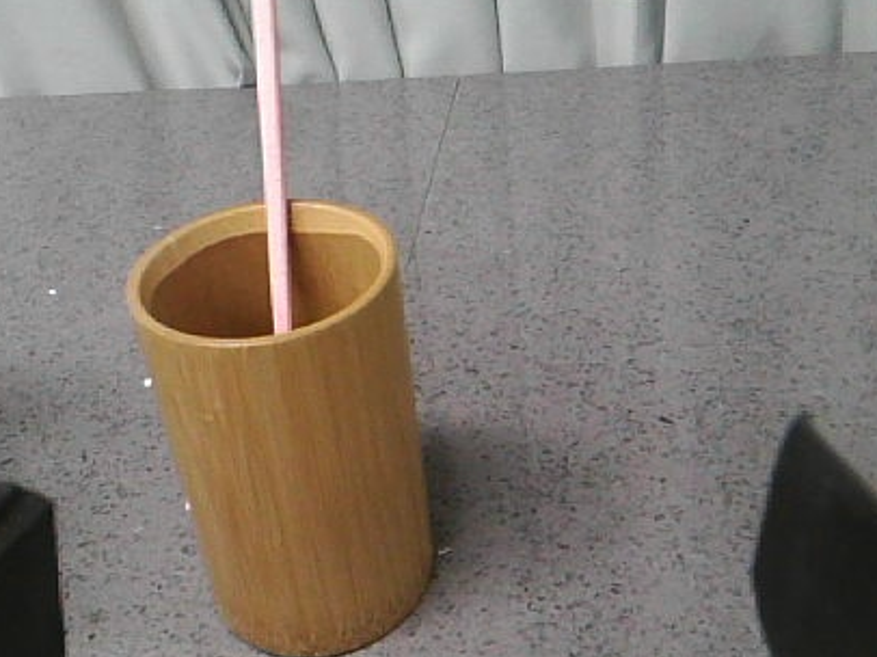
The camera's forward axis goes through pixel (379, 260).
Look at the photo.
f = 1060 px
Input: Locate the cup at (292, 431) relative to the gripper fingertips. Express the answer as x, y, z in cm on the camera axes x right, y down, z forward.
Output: (-2.8, 1.7, 18.7)
